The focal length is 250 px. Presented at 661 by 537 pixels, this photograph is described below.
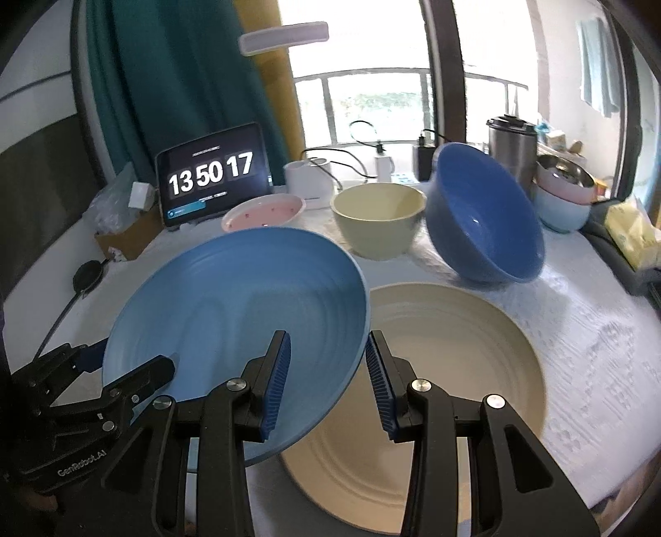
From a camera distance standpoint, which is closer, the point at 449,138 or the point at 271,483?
the point at 271,483

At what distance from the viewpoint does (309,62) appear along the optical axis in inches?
55.81

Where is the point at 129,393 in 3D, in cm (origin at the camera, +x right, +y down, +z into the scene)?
(-10.5, 6.5, 9.2)

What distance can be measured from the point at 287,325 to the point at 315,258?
0.050 metres

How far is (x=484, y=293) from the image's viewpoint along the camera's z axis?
9.10 inches

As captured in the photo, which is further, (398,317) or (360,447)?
(398,317)

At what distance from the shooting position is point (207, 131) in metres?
0.453

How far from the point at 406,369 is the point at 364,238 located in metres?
0.200

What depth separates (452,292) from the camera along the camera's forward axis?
7.72 inches

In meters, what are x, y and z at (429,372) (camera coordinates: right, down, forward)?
(0.081, 0.081, 0.179)

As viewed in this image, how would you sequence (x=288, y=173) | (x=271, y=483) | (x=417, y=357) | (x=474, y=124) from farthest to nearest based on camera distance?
(x=474, y=124) → (x=288, y=173) → (x=417, y=357) → (x=271, y=483)

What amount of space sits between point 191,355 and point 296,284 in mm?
85

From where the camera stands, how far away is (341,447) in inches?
5.62

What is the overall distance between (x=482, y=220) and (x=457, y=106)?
363 millimetres

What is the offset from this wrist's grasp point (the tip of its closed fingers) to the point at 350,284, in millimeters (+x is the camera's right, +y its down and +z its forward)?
(13, -28, 21)

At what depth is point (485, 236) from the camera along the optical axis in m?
0.271

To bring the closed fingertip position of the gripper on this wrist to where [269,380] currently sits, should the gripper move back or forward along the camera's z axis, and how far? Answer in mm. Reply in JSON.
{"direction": "back", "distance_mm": 50}

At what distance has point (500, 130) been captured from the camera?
254 millimetres

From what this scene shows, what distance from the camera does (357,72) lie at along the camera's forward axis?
145.0 cm

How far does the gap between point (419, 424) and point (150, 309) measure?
185mm

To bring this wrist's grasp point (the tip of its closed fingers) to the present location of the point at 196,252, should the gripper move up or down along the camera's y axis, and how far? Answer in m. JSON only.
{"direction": "up", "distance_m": 0.051}

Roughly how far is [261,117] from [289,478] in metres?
0.543

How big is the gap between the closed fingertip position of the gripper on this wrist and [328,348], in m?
0.008

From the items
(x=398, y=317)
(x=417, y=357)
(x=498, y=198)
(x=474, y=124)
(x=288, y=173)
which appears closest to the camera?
(x=417, y=357)

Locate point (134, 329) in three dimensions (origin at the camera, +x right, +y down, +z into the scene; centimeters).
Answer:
(-14.0, 4.3, 14.1)

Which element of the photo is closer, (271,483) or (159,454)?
(159,454)

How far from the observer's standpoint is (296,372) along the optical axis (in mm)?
128
